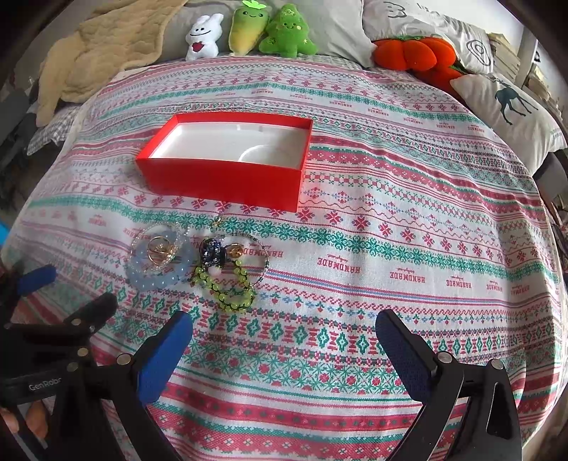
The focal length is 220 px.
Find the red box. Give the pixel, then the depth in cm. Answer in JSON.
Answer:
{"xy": [227, 177], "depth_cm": 18.9}

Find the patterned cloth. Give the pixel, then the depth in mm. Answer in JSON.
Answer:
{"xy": [391, 220], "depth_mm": 216}

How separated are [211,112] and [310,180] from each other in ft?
0.49

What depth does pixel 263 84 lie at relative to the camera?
323 mm

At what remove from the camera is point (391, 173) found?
24.4cm

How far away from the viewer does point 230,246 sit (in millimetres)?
197

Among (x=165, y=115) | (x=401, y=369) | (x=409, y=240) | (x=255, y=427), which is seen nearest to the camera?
(x=401, y=369)

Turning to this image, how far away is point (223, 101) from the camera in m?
0.30

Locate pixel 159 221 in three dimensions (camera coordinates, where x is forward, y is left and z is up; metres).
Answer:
(0.209, 0.137, 0.031)

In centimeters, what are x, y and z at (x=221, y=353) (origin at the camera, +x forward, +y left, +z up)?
(14.5, 4.7, -7.7)

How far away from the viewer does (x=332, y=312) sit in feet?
0.56

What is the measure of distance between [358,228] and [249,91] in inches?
12.86

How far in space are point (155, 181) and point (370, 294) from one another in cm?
25.2

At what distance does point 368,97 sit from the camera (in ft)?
1.05

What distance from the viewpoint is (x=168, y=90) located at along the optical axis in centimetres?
33.6

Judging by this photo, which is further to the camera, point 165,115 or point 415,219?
point 165,115

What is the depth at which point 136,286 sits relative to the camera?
0.572 ft

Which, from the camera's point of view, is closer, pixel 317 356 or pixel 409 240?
pixel 317 356

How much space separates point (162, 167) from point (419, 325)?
0.960 feet
